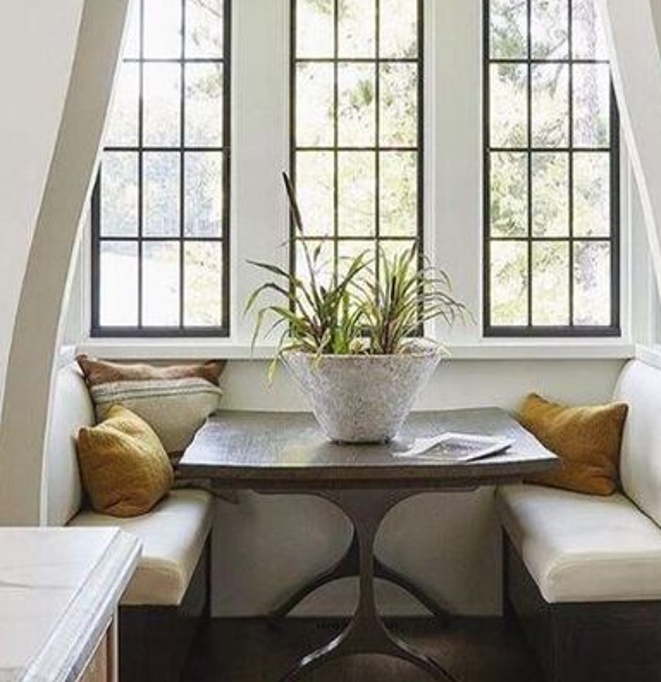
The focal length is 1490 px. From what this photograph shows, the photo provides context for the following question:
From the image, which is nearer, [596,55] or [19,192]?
[19,192]

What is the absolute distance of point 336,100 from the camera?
5.86m

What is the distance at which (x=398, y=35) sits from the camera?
586 cm

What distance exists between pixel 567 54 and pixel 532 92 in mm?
201

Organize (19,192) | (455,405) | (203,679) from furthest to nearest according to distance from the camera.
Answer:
(455,405), (203,679), (19,192)

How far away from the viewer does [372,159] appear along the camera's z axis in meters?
5.87

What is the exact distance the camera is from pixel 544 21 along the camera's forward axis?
19.2 feet

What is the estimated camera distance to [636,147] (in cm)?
410

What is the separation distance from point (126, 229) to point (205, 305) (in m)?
0.43

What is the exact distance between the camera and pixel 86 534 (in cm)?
203

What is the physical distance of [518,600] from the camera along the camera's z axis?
5.24 meters

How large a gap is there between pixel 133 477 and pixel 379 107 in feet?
5.93

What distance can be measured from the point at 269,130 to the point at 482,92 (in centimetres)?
84

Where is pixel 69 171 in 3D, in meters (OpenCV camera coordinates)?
(-0.69, -0.45, 4.01)

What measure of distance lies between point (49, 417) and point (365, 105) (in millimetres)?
2324

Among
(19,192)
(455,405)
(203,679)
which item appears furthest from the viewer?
(455,405)

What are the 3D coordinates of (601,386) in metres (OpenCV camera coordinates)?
(1.06, 0.18, 5.77)

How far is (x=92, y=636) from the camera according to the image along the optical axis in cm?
154

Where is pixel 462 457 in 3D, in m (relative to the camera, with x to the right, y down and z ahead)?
(0.38, 0.34, 4.29)

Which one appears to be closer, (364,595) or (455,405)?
(364,595)

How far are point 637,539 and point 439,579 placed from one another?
1477 millimetres

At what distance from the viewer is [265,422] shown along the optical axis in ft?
17.5
